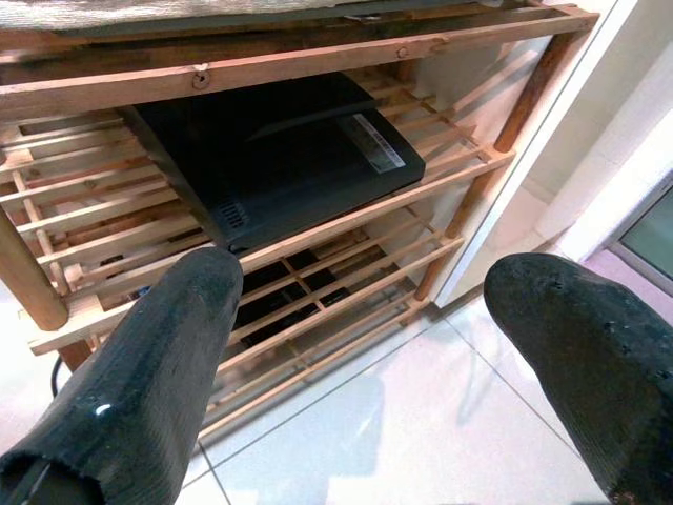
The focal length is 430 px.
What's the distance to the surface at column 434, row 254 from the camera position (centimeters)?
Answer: 71.6
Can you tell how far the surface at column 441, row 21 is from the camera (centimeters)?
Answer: 35.5
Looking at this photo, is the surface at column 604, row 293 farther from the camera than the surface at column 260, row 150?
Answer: No.
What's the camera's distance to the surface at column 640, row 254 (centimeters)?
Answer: 120.0
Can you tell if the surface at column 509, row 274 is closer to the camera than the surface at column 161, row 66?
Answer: Yes.
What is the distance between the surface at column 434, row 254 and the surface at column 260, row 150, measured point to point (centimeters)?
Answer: 38.9
